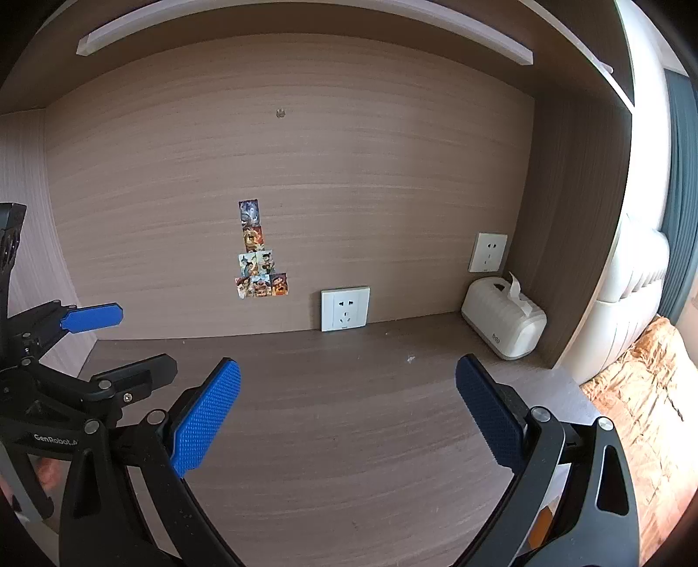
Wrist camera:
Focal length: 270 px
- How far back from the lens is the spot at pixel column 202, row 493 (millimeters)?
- Roughly 207 millimeters from the viewpoint.
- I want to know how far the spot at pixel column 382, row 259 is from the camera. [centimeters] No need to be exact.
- Roughly 45 centimeters.
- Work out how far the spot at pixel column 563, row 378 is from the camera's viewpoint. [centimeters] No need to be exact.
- Maybe 37 centimeters.
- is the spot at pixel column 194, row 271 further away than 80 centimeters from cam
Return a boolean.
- False
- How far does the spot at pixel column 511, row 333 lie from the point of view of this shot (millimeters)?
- Roughly 400 millimeters from the viewpoint.
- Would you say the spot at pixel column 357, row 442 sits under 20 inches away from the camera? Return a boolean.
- True
